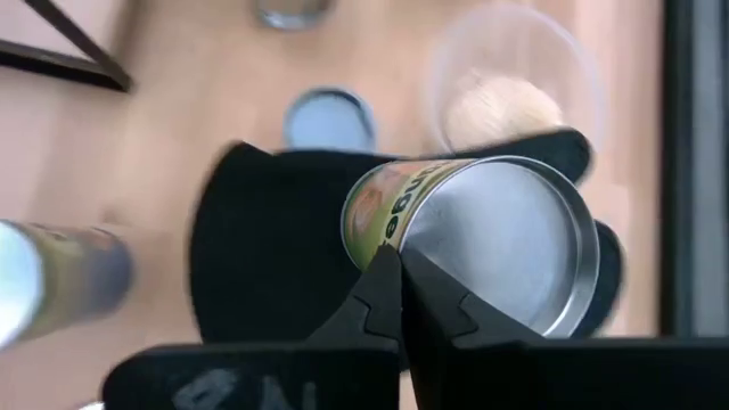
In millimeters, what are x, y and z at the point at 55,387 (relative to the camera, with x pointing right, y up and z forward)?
(-207, -123, 246)

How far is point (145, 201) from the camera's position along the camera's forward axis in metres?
0.27

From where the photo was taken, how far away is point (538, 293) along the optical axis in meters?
0.14

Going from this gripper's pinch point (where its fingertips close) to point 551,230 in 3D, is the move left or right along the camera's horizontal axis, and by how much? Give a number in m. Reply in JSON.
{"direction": "right", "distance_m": 0.059}

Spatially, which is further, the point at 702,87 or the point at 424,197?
the point at 702,87

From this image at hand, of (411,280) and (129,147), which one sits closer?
(411,280)

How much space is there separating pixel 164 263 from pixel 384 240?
0.21m

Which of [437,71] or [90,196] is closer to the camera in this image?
[90,196]

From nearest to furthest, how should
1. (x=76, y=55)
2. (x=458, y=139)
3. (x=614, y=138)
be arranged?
1. (x=76, y=55)
2. (x=458, y=139)
3. (x=614, y=138)

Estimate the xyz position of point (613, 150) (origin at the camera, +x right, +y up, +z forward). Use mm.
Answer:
(242, 52, 353)

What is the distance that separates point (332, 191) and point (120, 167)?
0.568 ft

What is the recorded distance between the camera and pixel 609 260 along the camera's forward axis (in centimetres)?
30.6

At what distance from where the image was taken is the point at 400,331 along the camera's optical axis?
0.06 meters

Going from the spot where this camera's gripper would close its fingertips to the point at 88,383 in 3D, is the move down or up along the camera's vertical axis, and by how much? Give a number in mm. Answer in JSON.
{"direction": "down", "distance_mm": 104}

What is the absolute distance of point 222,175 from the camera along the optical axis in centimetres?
19.8

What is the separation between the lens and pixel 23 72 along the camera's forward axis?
26.7 centimetres

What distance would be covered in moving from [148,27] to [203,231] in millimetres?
199

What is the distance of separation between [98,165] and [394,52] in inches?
9.92

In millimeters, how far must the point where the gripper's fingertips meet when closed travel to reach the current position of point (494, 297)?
47

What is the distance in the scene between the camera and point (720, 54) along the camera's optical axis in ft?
1.25

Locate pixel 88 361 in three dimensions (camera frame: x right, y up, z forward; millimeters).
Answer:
(-189, -108, 251)

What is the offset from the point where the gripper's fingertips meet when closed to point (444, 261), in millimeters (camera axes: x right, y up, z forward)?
(19, -2, 22)

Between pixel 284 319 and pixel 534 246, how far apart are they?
0.14 m

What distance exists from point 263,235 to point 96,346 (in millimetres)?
164

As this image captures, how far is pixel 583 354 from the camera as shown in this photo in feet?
0.11

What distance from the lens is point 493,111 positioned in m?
0.32

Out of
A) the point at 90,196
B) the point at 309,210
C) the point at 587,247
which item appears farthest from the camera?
the point at 90,196
